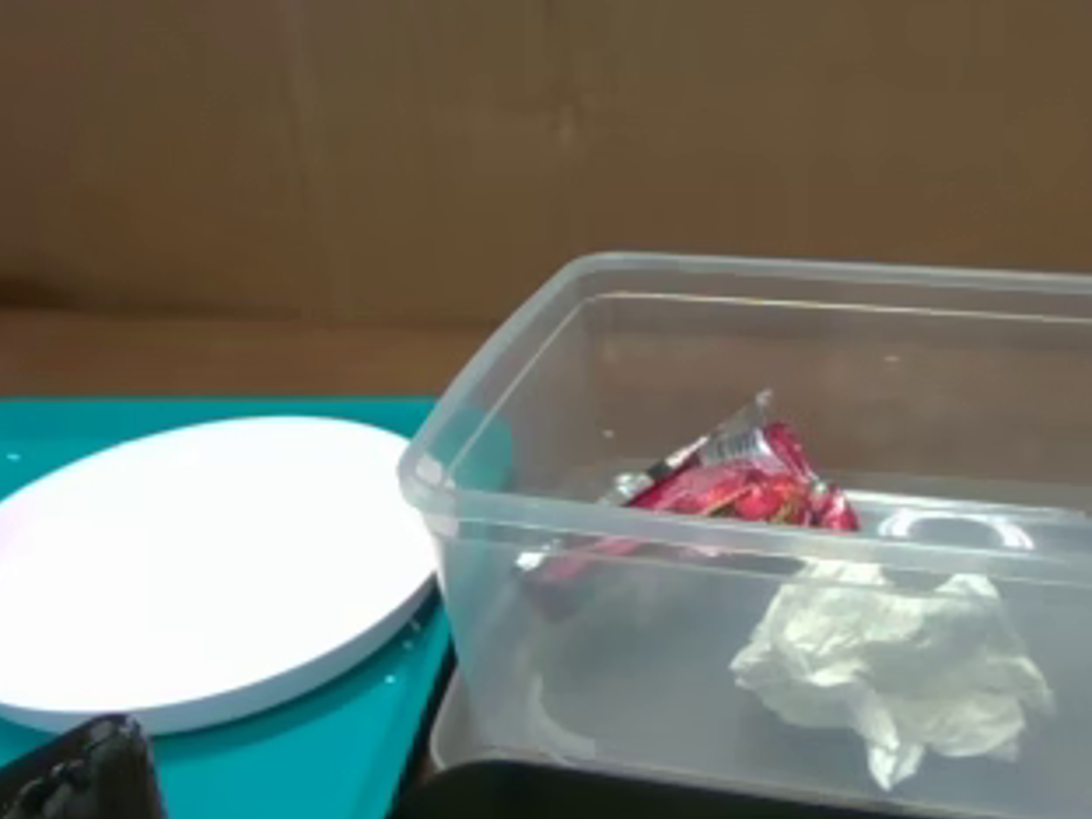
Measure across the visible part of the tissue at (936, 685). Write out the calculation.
Physical size ≈ 7.4 cm
Endpoints: (793, 585), (1016, 741)
Size in pixels = √((1016 - 793)² + (741 - 585)²) = 272 px
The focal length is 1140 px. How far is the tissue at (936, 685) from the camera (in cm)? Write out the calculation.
Depth = focal length × physical size / size in pixels = 1140 × 7.4 / 272 = 31.0 cm
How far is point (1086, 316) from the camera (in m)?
0.42
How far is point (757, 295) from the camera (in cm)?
44.5
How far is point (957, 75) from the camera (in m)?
0.56
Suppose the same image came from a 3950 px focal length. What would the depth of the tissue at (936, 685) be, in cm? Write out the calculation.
Depth = focal length × physical size / size in pixels = 3950 × 7.4 / 272 = 107.5 cm
